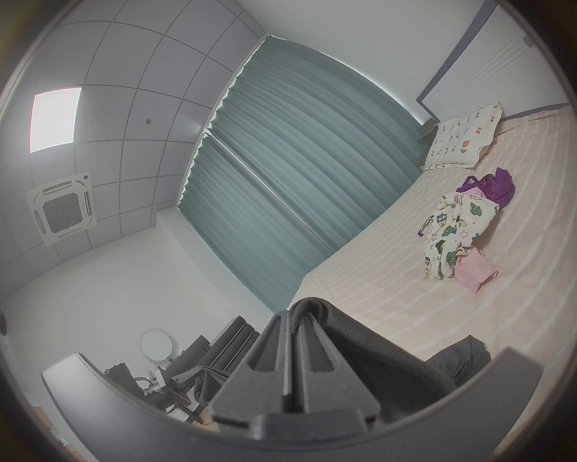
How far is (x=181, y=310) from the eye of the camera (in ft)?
6.334

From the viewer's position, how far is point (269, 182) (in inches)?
73.84

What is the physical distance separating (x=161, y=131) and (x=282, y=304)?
3123 millimetres

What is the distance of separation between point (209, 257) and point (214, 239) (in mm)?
326

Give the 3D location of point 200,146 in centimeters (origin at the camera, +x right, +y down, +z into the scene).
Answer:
(-142.0, -137.5, 209.8)

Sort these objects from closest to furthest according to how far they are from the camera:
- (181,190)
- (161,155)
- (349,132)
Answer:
(349,132) → (161,155) → (181,190)

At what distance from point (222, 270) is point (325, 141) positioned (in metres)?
2.455

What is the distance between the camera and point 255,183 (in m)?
1.948

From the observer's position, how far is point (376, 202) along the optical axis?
150.4 centimetres

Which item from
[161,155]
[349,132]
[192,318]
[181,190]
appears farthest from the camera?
[181,190]

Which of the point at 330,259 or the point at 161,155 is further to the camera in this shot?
the point at 161,155

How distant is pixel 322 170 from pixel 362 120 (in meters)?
0.685

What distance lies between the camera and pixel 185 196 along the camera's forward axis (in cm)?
254.6

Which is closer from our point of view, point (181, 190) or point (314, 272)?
point (314, 272)

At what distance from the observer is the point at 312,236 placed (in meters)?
1.887

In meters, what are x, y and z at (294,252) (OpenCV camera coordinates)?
(0.082, 0.277, 2.053)

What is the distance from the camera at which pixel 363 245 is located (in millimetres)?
1059

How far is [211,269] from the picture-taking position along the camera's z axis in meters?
2.389

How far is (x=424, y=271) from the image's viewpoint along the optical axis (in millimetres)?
411

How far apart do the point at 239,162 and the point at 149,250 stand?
2205 mm

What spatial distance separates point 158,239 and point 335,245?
3073mm

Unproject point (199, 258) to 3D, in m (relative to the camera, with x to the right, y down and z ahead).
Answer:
(-1.483, 0.454, 2.369)

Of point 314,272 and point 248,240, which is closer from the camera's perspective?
point 314,272
